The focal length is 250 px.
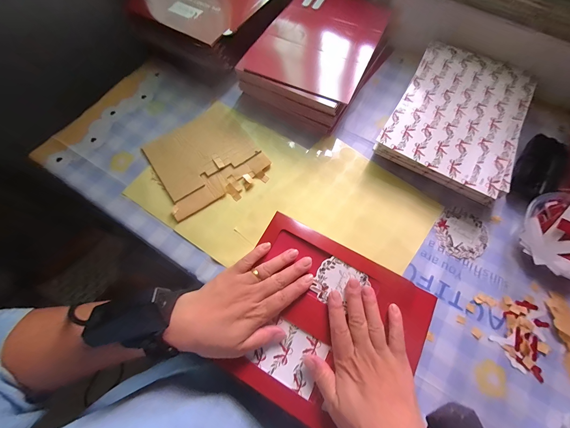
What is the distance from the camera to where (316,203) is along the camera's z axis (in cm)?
36.5

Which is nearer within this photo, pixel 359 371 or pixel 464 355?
pixel 359 371

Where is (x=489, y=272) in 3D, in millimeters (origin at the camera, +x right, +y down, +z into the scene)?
(272, 78, 327)

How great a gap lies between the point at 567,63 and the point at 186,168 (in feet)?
2.053

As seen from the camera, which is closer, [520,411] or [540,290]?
[520,411]

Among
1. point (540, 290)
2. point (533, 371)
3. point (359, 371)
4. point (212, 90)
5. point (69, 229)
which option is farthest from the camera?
point (69, 229)

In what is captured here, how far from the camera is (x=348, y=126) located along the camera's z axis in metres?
0.417

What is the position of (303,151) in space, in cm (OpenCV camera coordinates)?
(3.0, -10.0, 39.6)

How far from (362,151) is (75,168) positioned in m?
0.452

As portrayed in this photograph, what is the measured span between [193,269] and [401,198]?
1.030 ft

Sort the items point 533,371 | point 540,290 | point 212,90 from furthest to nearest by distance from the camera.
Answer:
point 212,90
point 540,290
point 533,371

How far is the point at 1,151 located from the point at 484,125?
93.5 centimetres

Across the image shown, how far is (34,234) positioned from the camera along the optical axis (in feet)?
2.592

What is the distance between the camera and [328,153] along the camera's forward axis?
1.293 feet

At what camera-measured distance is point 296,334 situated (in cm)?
29.6

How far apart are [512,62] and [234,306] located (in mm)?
595

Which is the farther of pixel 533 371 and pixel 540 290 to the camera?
pixel 540 290

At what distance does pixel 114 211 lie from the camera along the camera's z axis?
351mm

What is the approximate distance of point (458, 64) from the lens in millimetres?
423

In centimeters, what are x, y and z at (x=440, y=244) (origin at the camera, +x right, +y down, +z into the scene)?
(21.7, 4.2, 34.3)

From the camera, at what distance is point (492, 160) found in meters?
0.350

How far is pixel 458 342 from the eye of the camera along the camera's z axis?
0.973 feet

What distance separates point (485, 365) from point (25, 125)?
1.022 m
